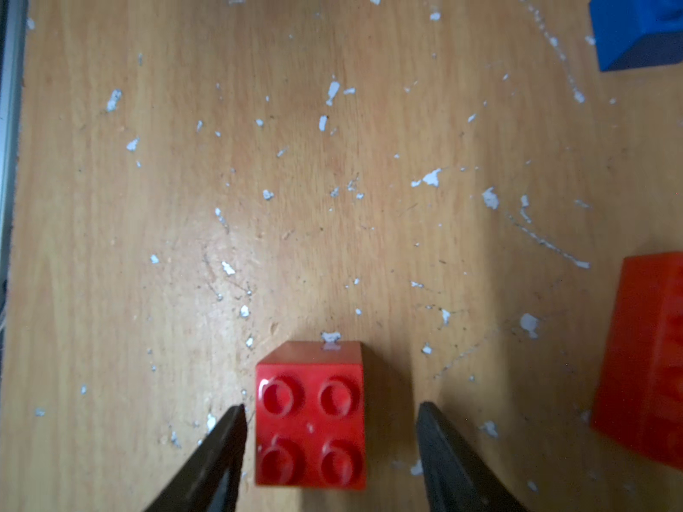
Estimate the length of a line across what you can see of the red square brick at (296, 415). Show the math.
Actual span ~ 3.0 cm
Edges: (255, 415), (364, 415)
Span in pixels = 364 - 255 = 109 px
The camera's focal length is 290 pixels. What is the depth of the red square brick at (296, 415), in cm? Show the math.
Distance = focal length * actual span / span in pixels = 290 * 3.0 / 109 = 8.0 cm
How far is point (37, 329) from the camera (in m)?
0.133
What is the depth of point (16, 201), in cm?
14.1
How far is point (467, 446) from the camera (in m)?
0.074
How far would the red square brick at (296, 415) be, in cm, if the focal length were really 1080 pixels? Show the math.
Distance = focal length * actual span / span in pixels = 1080 * 3.0 / 109 = 29.7 cm
